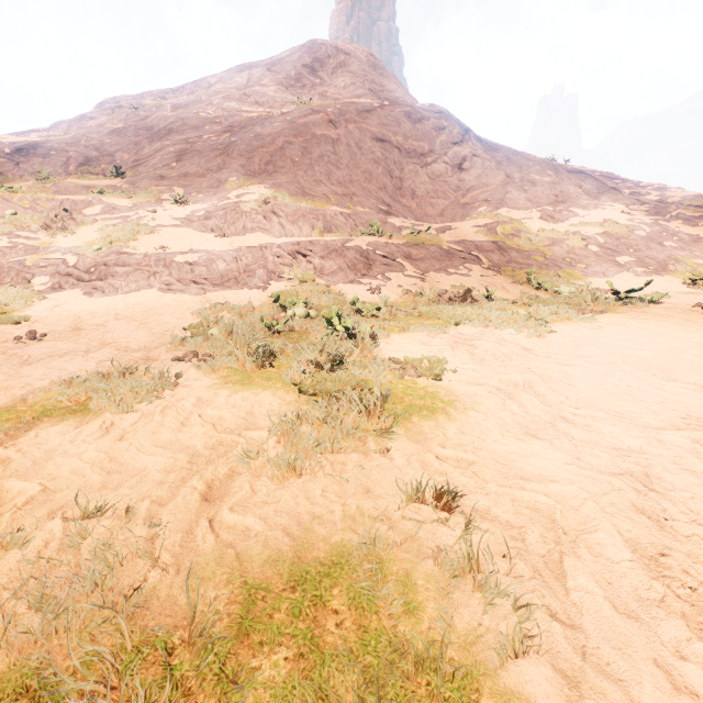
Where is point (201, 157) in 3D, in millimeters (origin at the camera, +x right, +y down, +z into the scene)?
(-7418, -9592, 17391)

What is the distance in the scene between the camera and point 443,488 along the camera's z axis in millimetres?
1979

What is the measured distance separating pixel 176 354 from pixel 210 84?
1537 inches

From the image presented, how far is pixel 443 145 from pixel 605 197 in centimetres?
944

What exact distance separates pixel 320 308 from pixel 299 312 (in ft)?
2.73

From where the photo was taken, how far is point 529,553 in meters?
1.61

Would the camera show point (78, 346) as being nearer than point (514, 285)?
Yes

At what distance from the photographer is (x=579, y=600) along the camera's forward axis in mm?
1362

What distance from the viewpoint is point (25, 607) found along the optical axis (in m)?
1.38

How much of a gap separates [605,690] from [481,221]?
1579 centimetres

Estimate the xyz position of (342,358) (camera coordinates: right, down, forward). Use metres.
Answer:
(-0.12, 0.09, 4.44)

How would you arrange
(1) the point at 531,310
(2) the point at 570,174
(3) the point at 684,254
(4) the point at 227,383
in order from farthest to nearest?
1. (2) the point at 570,174
2. (3) the point at 684,254
3. (1) the point at 531,310
4. (4) the point at 227,383

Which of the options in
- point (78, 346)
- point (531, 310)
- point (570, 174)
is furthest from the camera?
point (570, 174)

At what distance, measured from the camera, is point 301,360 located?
396 centimetres

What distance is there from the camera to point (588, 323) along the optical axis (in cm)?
641

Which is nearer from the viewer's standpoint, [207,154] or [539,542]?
[539,542]

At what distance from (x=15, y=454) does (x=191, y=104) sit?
33.1 metres

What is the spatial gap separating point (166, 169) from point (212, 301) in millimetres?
12854

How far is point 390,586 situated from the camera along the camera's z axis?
1.42 metres

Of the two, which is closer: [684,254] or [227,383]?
[227,383]

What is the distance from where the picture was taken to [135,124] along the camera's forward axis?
24.9 m

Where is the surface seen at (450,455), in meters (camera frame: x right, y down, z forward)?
(0.67, 0.70, 2.37)

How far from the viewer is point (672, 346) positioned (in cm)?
486
